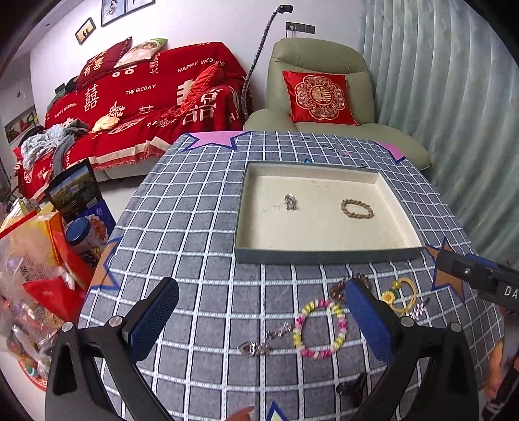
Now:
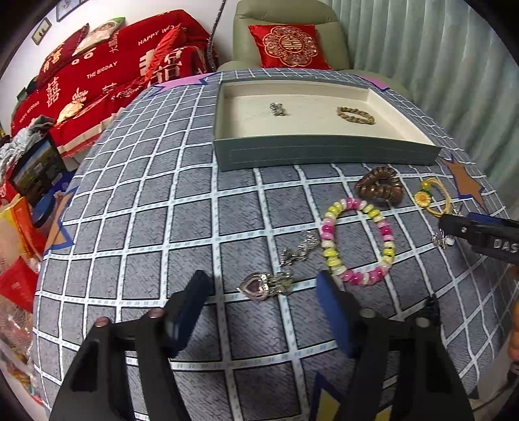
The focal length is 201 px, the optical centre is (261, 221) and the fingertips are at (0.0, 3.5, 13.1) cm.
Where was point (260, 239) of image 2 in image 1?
[256, 320]
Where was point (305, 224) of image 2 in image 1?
[287, 314]
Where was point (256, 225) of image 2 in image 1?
[255, 310]
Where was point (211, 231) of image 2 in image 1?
[226, 309]
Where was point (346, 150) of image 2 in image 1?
[332, 258]
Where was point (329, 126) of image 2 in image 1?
[328, 228]
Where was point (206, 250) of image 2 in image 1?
[221, 321]
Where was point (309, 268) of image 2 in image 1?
[282, 343]
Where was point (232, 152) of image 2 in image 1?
[246, 254]
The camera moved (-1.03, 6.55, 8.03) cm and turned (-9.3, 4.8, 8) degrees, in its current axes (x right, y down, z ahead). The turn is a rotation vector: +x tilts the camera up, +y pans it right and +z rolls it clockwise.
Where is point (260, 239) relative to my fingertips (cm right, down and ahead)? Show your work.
Same point in image 1: (256, 320)
Lens distortion: too large to triangulate
Estimated depth ≈ 14.1 cm
Right of the camera = (x − centre x) × depth ÷ focal length = (260 − 261) × 14.1 ÷ 201 = -0.1 cm
Down from the camera = (y − centre y) × depth ÷ focal length = (239 − 221) × 14.1 ÷ 201 = 1.3 cm
Offset = (right, down, depth) − fingertips = (-0.1, 1.3, 14.1) − (0.0, 3.5, 13.1) = (-0.1, -2.2, 1.0) cm
Between the fingers? no
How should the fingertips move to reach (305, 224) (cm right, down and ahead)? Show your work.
Same point in image 1: (287, 314)
Lens distortion: too large to triangulate
Estimated depth ≈ 14.8 cm
Right of the camera = (x − centre x) × depth ÷ focal length = (305 − 261) × 14.8 ÷ 201 = 3.2 cm
Down from the camera = (y − centre y) × depth ÷ focal length = (224 − 221) × 14.8 ÷ 201 = 0.2 cm
Offset = (right, down, depth) − fingertips = (3.2, 0.2, 14.8) − (0.0, 3.5, 13.1) = (3.2, -3.3, 1.7) cm
Between the fingers? no
